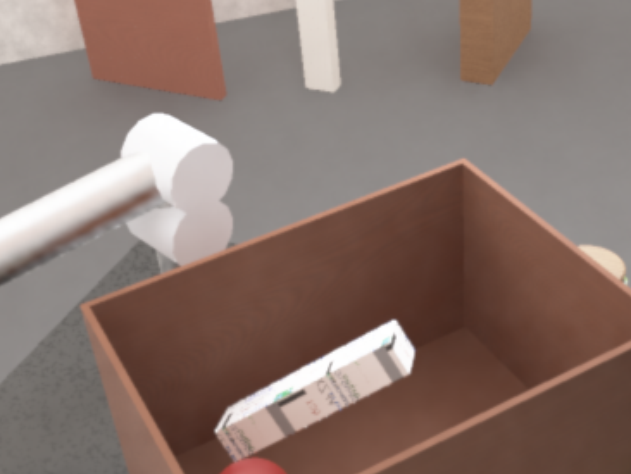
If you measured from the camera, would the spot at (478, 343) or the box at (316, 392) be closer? the box at (316, 392)
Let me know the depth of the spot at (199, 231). 1073 millimetres
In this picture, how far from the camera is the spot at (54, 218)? 1019 millimetres
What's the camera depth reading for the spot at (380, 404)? 1102 millimetres
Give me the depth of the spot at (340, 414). 1096 millimetres
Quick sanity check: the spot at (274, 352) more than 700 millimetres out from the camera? yes
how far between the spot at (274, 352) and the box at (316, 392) 139 millimetres
